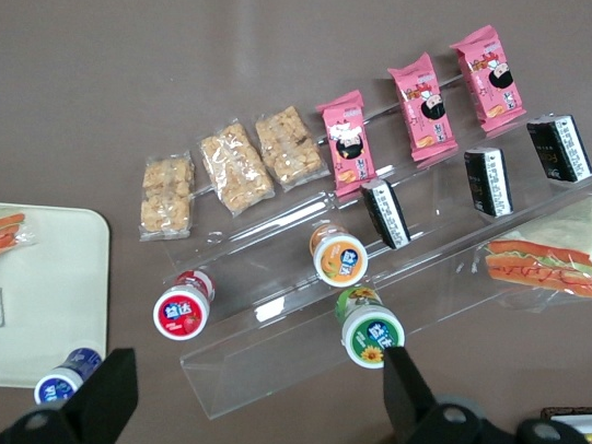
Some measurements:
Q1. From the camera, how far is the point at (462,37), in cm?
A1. 57.5 cm

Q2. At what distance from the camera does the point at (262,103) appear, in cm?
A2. 57.6 cm

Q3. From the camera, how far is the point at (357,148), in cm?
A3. 52.4 cm

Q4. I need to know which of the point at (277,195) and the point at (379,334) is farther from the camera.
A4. the point at (277,195)

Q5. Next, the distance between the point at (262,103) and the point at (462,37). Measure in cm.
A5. 29.3 cm

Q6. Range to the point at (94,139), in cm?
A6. 57.2 cm

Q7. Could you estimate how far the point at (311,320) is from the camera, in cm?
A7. 62.5 cm

